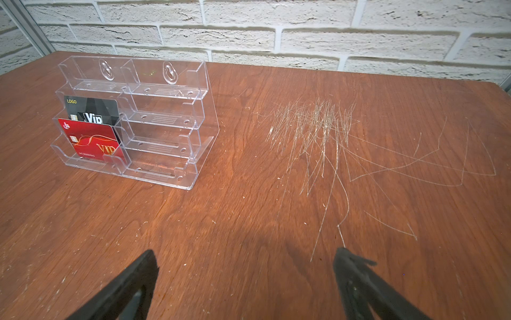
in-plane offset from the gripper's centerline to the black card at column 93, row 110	Left: 18.6 centimeters / up: 3.9 centimeters.
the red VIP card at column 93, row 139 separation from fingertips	24.7 centimeters.
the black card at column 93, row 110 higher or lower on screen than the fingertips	Higher.
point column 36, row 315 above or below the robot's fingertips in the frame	Below.
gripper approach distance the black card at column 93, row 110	15.2 centimeters.
